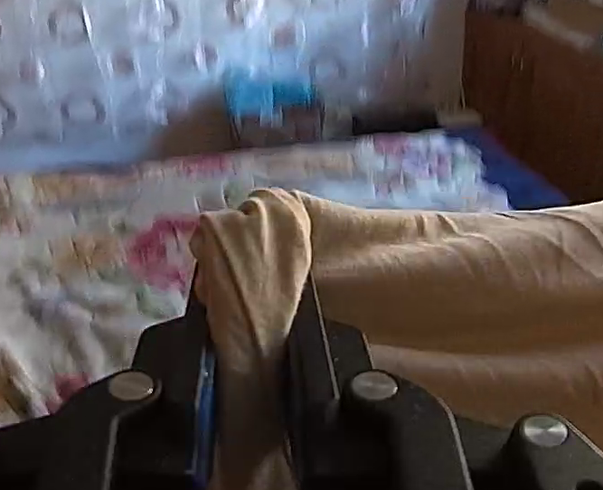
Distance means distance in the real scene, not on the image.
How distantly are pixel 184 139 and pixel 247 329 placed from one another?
199.1cm

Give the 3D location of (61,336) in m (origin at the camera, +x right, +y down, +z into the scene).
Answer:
(-0.383, 0.162, 0.838)

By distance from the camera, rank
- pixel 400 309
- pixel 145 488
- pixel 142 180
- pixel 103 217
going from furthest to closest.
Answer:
pixel 142 180 → pixel 103 217 → pixel 400 309 → pixel 145 488

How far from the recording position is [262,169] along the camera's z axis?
52.65 inches

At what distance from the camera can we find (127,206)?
117.8 centimetres

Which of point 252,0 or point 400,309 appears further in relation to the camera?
point 252,0

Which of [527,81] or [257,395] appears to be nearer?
[257,395]

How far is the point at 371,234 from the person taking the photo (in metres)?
0.137

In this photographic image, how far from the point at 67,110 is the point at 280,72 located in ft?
2.629

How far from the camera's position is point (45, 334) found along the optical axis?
83.6 centimetres

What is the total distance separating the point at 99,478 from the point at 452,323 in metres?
0.090

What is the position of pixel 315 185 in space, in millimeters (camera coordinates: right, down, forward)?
(31, -137, 1283)

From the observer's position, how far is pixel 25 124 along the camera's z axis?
177.7 centimetres

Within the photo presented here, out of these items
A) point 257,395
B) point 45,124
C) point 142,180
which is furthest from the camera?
point 45,124

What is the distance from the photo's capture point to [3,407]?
2.198 ft

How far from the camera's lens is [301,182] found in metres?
1.288

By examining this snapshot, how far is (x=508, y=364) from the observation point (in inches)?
5.10

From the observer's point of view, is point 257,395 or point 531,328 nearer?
point 257,395

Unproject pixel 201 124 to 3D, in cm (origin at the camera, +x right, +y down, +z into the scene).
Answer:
(-37.1, -44.3, 199.7)

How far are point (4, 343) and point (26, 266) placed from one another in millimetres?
248

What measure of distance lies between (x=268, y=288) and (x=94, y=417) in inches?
1.80

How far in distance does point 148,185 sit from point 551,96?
142.3 centimetres

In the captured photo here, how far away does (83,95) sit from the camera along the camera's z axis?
1.796m
